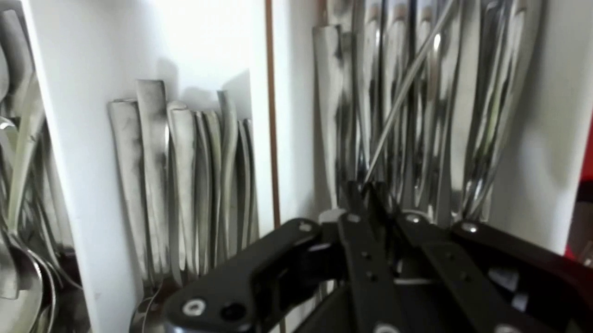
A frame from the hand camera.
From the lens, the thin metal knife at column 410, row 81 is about 16.8 cm away.
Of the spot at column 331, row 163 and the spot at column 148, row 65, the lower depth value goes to the spot at column 331, row 163.
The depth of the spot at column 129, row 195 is 22.1 cm.
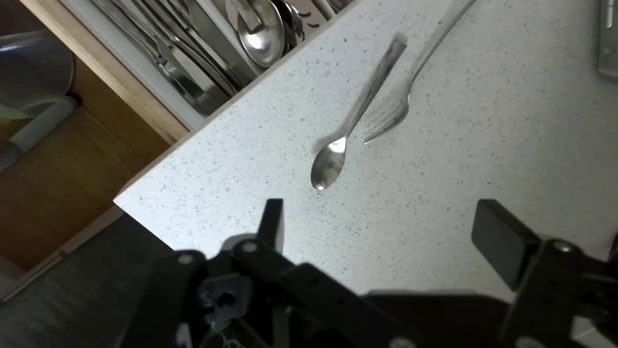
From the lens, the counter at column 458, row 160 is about 41.2 cm away.
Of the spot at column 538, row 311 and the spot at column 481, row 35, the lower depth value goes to the spot at column 538, row 311.
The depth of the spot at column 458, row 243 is 47.2 cm.
